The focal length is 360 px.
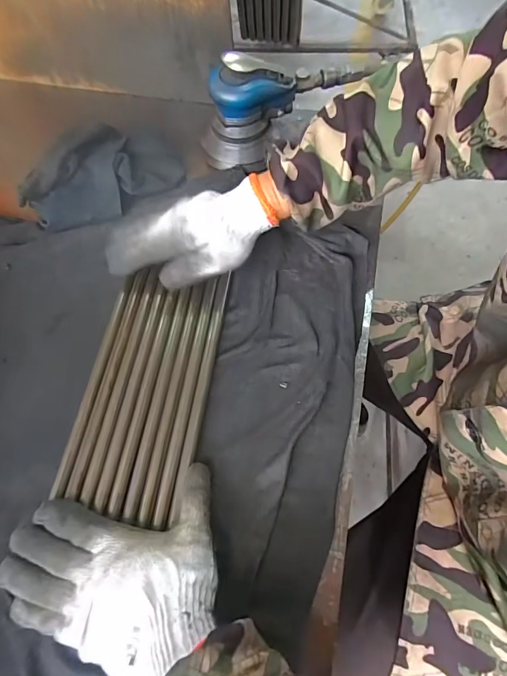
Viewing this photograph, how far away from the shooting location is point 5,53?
0.526 m

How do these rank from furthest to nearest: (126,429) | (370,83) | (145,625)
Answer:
(126,429), (370,83), (145,625)

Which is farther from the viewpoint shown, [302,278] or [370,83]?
[302,278]

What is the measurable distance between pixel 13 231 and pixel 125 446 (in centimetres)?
31.0

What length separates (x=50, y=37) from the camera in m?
0.491

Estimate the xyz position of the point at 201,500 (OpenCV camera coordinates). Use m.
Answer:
(-0.045, 0.142, 0.319)

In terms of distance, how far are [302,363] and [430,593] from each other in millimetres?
259

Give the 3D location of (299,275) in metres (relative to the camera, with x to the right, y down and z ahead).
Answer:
(0.055, -0.075, 0.420)

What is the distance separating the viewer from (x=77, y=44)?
0.494 metres

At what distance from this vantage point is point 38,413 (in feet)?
1.246

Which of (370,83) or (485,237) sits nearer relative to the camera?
(370,83)

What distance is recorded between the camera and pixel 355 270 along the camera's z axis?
1.344ft

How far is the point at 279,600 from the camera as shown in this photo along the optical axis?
0.308m

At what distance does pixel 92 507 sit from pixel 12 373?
0.589 feet

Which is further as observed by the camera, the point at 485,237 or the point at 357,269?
the point at 485,237

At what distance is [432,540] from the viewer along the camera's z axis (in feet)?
1.242

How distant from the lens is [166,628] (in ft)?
0.833

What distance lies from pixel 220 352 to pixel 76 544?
21.0cm

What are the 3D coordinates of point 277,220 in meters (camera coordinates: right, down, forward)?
(0.025, -0.122, 0.364)

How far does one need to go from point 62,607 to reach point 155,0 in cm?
63.6

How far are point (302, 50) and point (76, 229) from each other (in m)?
1.482

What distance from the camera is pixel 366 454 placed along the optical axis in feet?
3.293

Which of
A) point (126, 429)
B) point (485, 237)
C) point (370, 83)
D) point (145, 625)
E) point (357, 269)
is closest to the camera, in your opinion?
point (145, 625)
